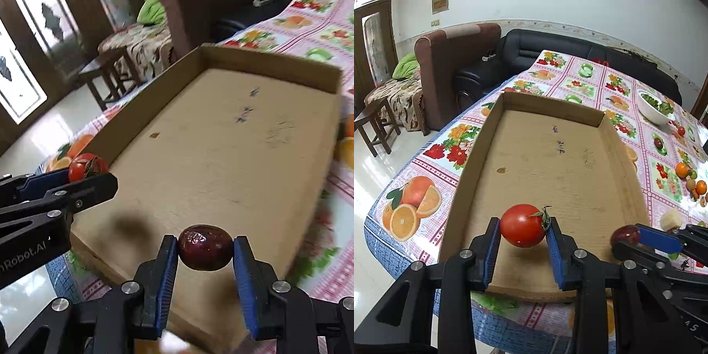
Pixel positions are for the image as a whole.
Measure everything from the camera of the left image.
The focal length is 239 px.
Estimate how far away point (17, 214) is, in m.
0.088
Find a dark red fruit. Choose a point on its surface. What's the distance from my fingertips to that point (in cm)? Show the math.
Where the fingertips would meet: at (205, 247), depth ≈ 12.9 cm
Dark red fruit: at (205, 247), depth ≈ 11.6 cm
Ahead = object depth − fingertip depth = 11.6 − 12.9 = -1.3 cm
Right of the fingertips ≈ 0.0 cm
Down from the fingertips ≈ -0.3 cm
Distance = √(ahead² + right² + down²) = √((-1.3)² + 0.0² + (-0.3)²) = 1.3 cm
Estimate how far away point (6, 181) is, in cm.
13.1
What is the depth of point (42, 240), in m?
0.078
